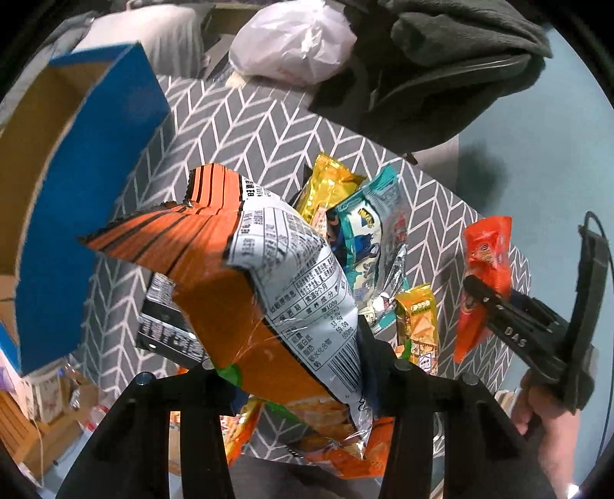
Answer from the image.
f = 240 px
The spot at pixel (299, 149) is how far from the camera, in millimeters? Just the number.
220
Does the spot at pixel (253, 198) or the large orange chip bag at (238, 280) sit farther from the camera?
spot at pixel (253, 198)
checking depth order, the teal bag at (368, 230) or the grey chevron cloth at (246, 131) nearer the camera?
teal bag
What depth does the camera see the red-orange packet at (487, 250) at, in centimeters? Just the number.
17.8
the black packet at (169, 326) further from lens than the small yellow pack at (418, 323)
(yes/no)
No
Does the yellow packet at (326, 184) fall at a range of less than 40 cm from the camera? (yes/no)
Yes
